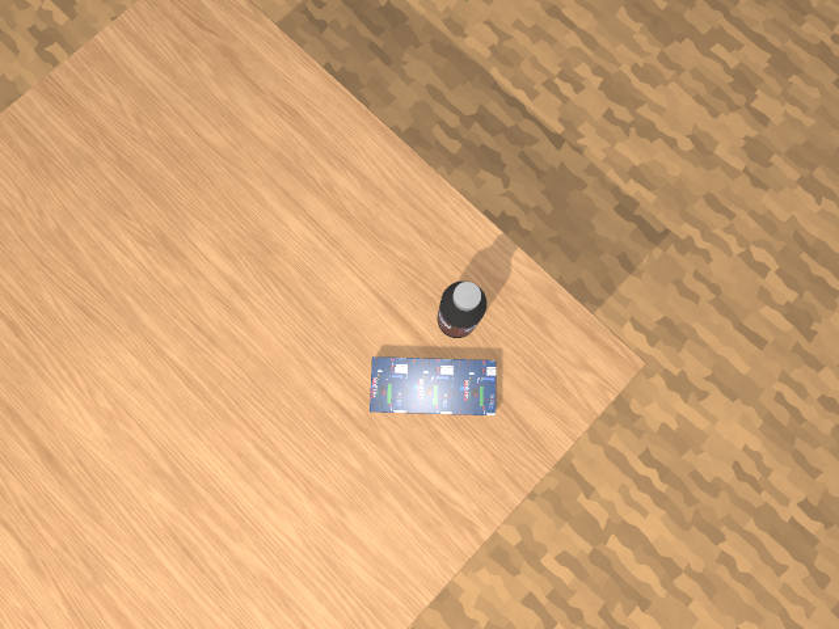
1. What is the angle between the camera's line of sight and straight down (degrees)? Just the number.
10
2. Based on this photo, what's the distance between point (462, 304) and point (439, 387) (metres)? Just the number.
0.149
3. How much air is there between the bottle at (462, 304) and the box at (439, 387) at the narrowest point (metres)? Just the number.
0.031
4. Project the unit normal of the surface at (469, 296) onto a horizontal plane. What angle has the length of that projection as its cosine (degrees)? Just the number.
89
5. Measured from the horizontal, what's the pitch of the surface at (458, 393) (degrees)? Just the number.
0
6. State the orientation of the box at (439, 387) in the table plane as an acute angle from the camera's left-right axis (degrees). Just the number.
2
